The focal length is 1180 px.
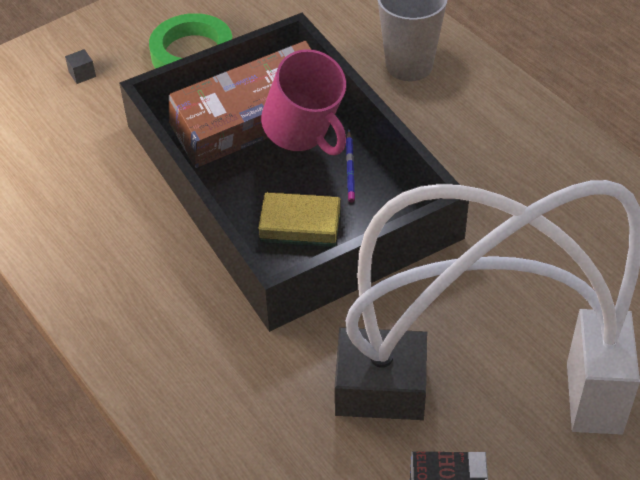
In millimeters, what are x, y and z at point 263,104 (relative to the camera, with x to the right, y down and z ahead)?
(-69, -164, 1430)

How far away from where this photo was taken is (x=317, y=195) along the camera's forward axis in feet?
4.66

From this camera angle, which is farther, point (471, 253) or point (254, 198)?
point (254, 198)

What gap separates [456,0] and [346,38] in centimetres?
152.4

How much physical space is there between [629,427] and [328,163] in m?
0.49

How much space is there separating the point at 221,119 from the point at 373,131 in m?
0.19

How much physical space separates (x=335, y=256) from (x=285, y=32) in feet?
1.29

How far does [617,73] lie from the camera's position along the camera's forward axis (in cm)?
286.5

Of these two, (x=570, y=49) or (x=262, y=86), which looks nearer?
(x=262, y=86)

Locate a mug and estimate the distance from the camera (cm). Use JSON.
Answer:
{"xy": [308, 90], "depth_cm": 142.7}

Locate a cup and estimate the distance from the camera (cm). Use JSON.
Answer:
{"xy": [410, 36], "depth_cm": 148.5}

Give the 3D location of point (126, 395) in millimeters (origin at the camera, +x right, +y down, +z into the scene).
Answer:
(-204, 164, 1244)

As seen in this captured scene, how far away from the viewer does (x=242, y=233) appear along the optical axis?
54.49 inches

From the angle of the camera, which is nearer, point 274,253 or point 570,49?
point 274,253

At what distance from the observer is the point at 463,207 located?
1.33 metres

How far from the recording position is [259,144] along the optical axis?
1.48 m

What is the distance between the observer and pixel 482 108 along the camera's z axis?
1517 millimetres

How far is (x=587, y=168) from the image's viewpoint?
4.735 ft

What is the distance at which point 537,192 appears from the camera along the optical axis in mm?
1419
